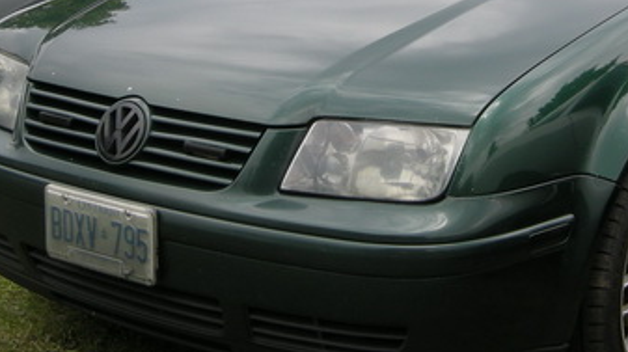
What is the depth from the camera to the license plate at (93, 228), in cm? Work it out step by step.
Opposite edges: (44, 220), (157, 248)
Actual span across the line of sight ~ 23.2 cm
Span in the image = sqrt((157 - 44)**2 + (248 - 220)**2) = 116 px
Focal length ~ 1550 px
Distance from the camera = focal length * actual span / span in the image = 1550 * 23.2 / 116 = 310.0 cm
